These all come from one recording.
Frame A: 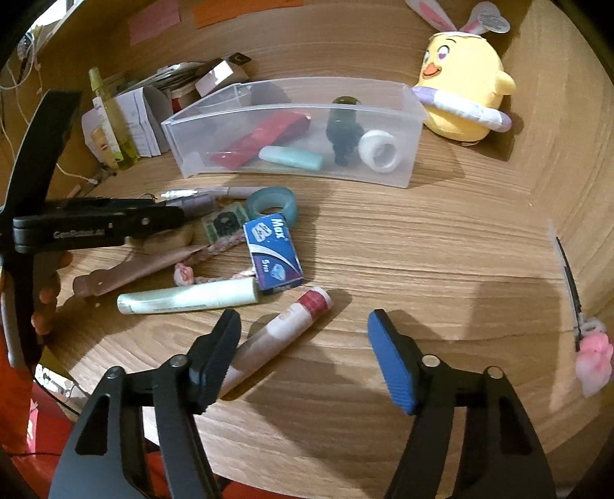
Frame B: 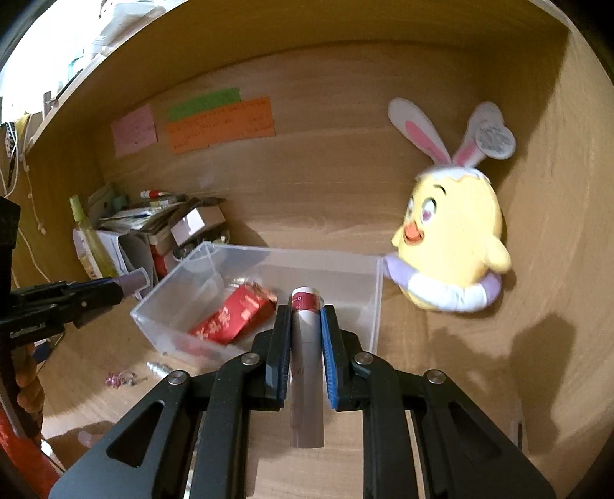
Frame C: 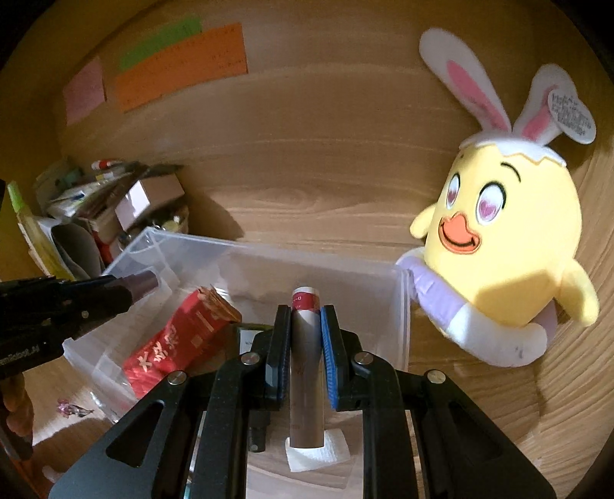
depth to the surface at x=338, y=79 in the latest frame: 17.7 centimetres.
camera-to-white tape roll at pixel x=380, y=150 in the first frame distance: 17.5 centimetres.
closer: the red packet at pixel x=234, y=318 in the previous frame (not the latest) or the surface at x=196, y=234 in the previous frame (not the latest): The red packet at pixel x=234, y=318 in the previous frame (not the latest).
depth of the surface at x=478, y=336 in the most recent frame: 10.8 centimetres.
